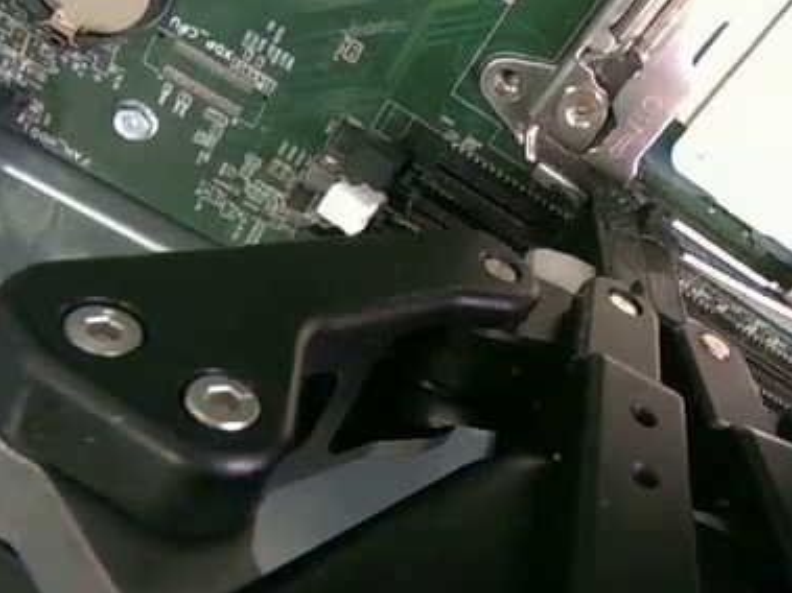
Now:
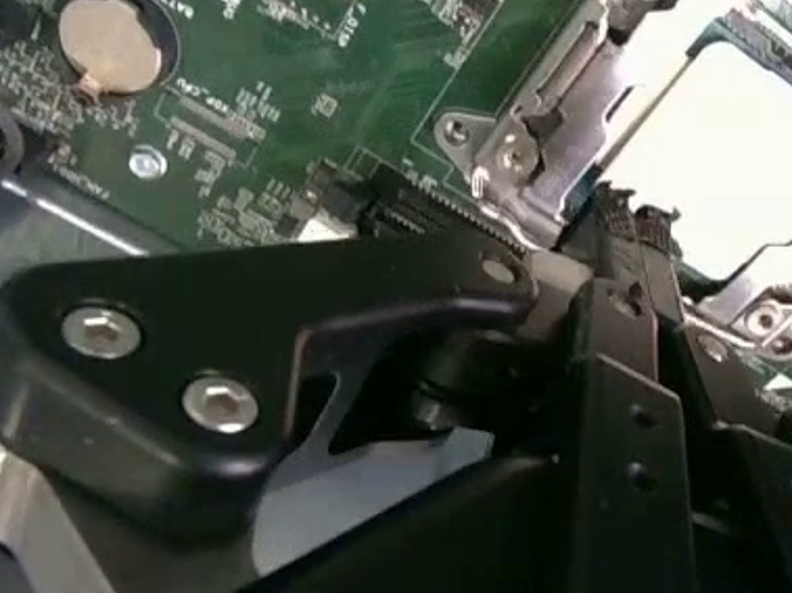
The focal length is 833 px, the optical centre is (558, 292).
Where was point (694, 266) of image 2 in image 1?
[787, 245]
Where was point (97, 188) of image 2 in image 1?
[75, 154]
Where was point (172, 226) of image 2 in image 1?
[165, 198]
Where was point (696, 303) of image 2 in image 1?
[787, 290]
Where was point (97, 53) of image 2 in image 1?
out of view
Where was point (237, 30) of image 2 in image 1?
out of view
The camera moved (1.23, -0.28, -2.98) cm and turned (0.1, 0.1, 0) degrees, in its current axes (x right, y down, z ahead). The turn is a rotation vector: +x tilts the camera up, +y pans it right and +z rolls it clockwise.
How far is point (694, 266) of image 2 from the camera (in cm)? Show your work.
In image 1: (787, 245)
Lens distortion: small
Without the rotation = (787, 245) rotated by (-0.1, -0.1, 0) degrees = (785, 246)
Shift in x = 785 − 694 = 91 px
Pixels from centre = 785 − 558 = 227 px
Depth = (focal length × move right − pixels from centre × move ahead) ÷ shift = (833 × 1.23 − 227 × (-2.98)) ÷ 91 = (1024.59 − (-676.46)) ÷ 91 = 1701.05 ÷ 91 = 18.7 cm
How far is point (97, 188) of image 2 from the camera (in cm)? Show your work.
In image 1: (75, 154)
Lens distortion: small
Without the rotation = (75, 154) rotated by (-0.1, -0.1, 0) degrees = (73, 155)
Shift in y = 155 − 188 = -33 px
Pixels from centre = 155 − 292 = -137 px
Depth = (focal length × move down − pixels from centre × move ahead) ÷ shift = (833 × (-0.28) − (-137) × (-2.98)) ÷ (-33) = (-233.24 − 408.26) ÷ (-33) = -641.5 ÷ (-33) = 19.4 cm
